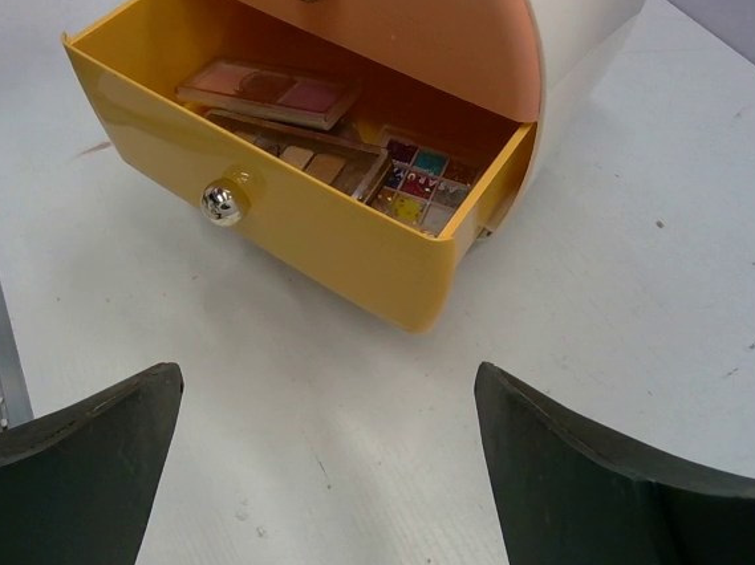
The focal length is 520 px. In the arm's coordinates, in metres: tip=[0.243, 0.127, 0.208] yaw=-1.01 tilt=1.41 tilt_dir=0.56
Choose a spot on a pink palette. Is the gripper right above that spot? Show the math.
Pink palette: at (293, 97)
Where the gripper would land: (333, 504)
Error right in the image ≈ -0.026 m
Error up in the image ≈ 0.203 m
Image right, in the arm's axes = (cos(yaw), sin(yaw)) = (cos(-1.01), sin(-1.01)) = (0.532, -0.847)
Image up, in the arm's axes = (-sin(yaw), cos(yaw)) = (0.847, 0.532)
Move = error right * image right + error up * image up = -0.026 * (0.532, -0.847) + 0.203 * (0.847, 0.532) = (0.158, 0.130) m
New position = tip + move = (0.243, 0.127) + (0.158, 0.130) = (0.401, 0.257) m
Distance to move = sqrt(0.158^2 + 0.130^2) = 0.205 m
Lined up (within 0.02 m)? 0.205 >= 0.02, so no
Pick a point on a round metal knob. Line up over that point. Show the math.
Round metal knob: at (223, 210)
Where the gripper would land: (333, 504)
Error right in the image ≈ -0.053 m
Error up in the image ≈ 0.109 m
Image right, in the arm's axes = (cos(yaw), sin(yaw)) = (cos(-1.01), sin(-1.01)) = (0.532, -0.847)
Image up, in the arm's axes = (-sin(yaw), cos(yaw)) = (0.847, 0.532)
Move = error right * image right + error up * image up = -0.053 * (0.532, -0.847) + 0.109 * (0.847, 0.532) = (0.064, 0.103) m
New position = tip + move = (0.243, 0.127) + (0.064, 0.103) = (0.307, 0.230) m
Distance to move = sqrt(0.064^2 + 0.103^2) = 0.121 m
Already lined up (within 0.02 m)? 0.121 >= 0.02, so no
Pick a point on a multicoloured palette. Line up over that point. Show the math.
Multicoloured palette: at (430, 183)
Where the gripper would land: (333, 504)
Error right in the image ≈ 0.053 m
Error up in the image ≈ 0.154 m
Image right, in the arm's axes = (cos(yaw), sin(yaw)) = (cos(-1.01), sin(-1.01)) = (0.532, -0.847)
Image up, in the arm's axes = (-sin(yaw), cos(yaw)) = (0.847, 0.532)
Move = error right * image right + error up * image up = 0.053 * (0.532, -0.847) + 0.154 * (0.847, 0.532) = (0.159, 0.037) m
New position = tip + move = (0.243, 0.127) + (0.159, 0.037) = (0.402, 0.164) m
Distance to move = sqrt(0.159^2 + 0.037^2) = 0.163 m
Already lined up (within 0.02 m)? 0.163 >= 0.02, so no
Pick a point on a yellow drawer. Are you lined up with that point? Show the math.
Yellow drawer: at (132, 60)
Where the gripper would land: (333, 504)
Error right in the image ≈ -0.114 m
Error up in the image ≈ 0.207 m
Image right, in the arm's axes = (cos(yaw), sin(yaw)) = (cos(-1.01), sin(-1.01)) = (0.532, -0.847)
Image up, in the arm's axes = (-sin(yaw), cos(yaw)) = (0.847, 0.532)
Move = error right * image right + error up * image up = -0.114 * (0.532, -0.847) + 0.207 * (0.847, 0.532) = (0.115, 0.207) m
New position = tip + move = (0.243, 0.127) + (0.115, 0.207) = (0.358, 0.334) m
Distance to move = sqrt(0.115^2 + 0.207^2) = 0.237 m
Lined up (within 0.02 m)? 0.237 >= 0.02, so no
